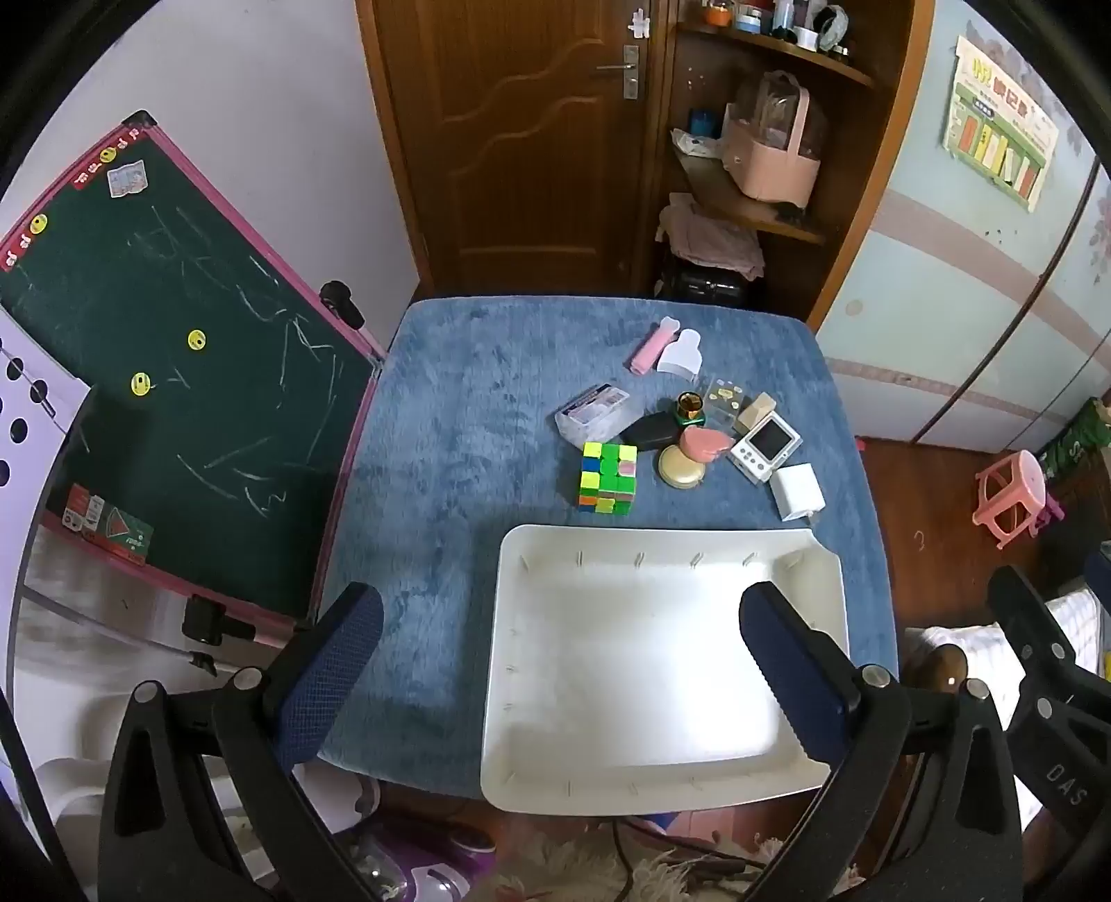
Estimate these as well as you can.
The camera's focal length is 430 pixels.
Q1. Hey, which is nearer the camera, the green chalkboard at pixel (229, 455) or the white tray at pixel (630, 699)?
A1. The green chalkboard at pixel (229, 455) and the white tray at pixel (630, 699) differ in depth, and the closer of them is the white tray.

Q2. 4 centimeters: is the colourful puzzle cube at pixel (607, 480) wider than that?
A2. Yes.

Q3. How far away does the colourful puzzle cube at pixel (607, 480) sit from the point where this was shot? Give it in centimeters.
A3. The colourful puzzle cube at pixel (607, 480) lies at roughly 40.3 centimeters from the camera.

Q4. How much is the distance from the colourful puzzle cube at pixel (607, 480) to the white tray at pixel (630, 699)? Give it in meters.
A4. The distance from the colourful puzzle cube at pixel (607, 480) to the white tray at pixel (630, 699) is 0.209 meters.

